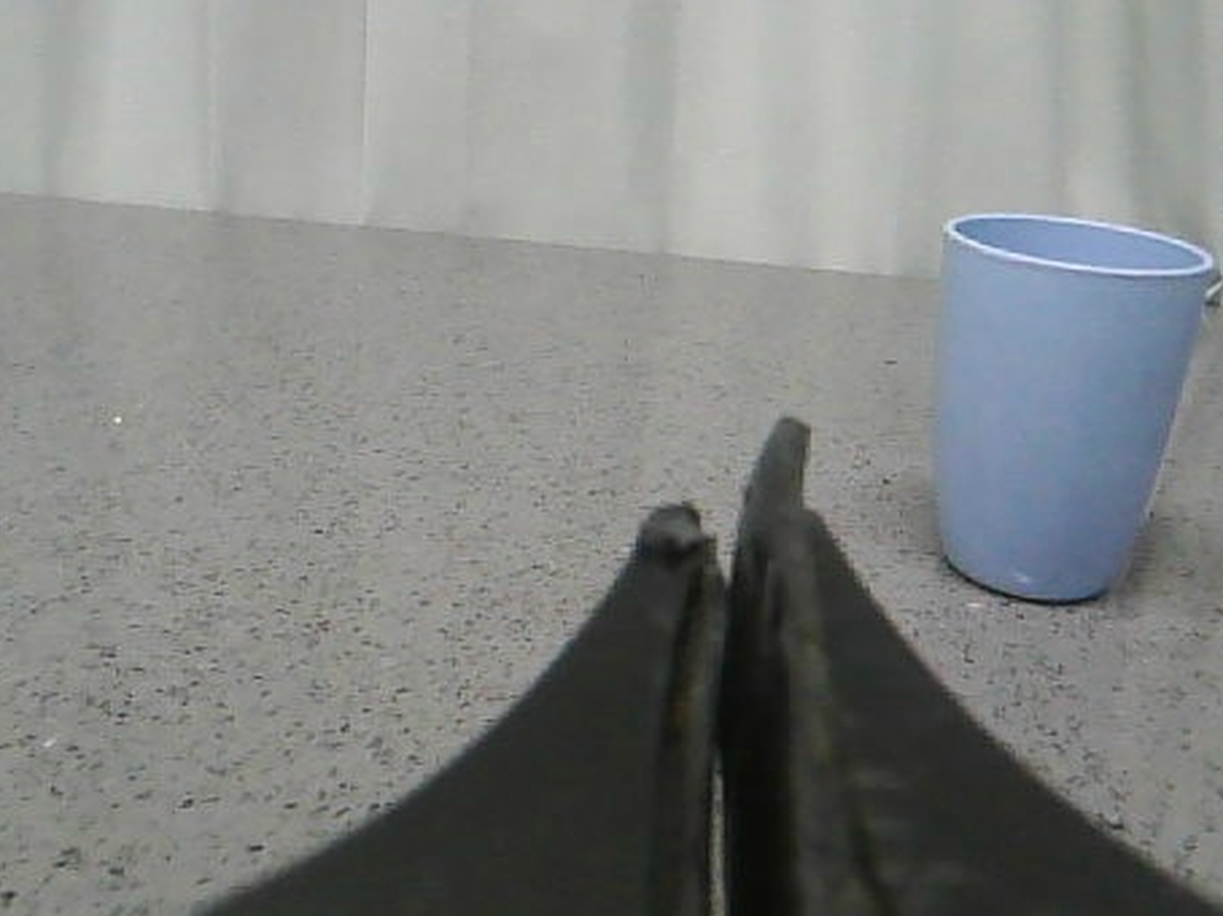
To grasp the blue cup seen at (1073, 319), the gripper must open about 66mm.
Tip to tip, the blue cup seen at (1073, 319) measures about 121mm.
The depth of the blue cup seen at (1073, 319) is 363mm.
